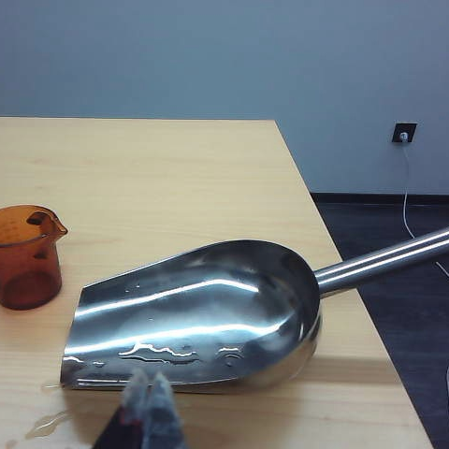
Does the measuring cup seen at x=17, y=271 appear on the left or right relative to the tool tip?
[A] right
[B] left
[B] left
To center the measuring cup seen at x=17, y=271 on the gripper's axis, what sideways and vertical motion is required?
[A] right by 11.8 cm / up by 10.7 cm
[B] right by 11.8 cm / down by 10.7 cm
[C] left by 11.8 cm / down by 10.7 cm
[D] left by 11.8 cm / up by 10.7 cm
[C] left by 11.8 cm / down by 10.7 cm
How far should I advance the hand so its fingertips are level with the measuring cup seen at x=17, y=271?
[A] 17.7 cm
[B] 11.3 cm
[A] 17.7 cm
